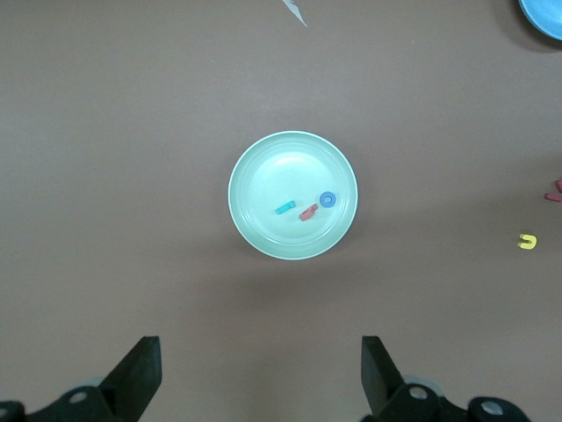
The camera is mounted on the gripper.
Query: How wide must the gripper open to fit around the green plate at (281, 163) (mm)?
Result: 196
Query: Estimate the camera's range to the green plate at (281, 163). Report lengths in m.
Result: 0.531
